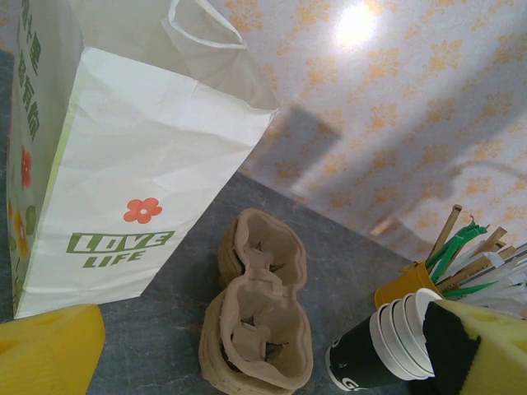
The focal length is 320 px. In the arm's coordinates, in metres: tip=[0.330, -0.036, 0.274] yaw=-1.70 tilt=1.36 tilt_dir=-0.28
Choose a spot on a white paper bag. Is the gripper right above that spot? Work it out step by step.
White paper bag: at (140, 164)
Spot straight below the gripper: below the picture
Gap right in the picture ≈ -0.047 m
Gap up in the picture ≈ 0.105 m
Picture right, in the arm's axes = (cos(yaw), sin(yaw)) = (cos(-1.70), sin(-1.70)) = (-0.129, -0.992)
Picture up, in the arm's axes = (-sin(yaw), cos(yaw)) = (0.992, -0.129)
Move = gap right · picture right + gap up · picture up = -0.047 · (-0.129, -0.992) + 0.105 · (0.992, -0.129) = (0.110, 0.033) m
New position = tip + move = (0.330, -0.036) + (0.110, 0.033) = (0.440, -0.003) m
Distance to move = √(0.110² + 0.033²) = 0.115 m
Lined up (within 0.02 m)? 0.115 ≥ 0.02, so no
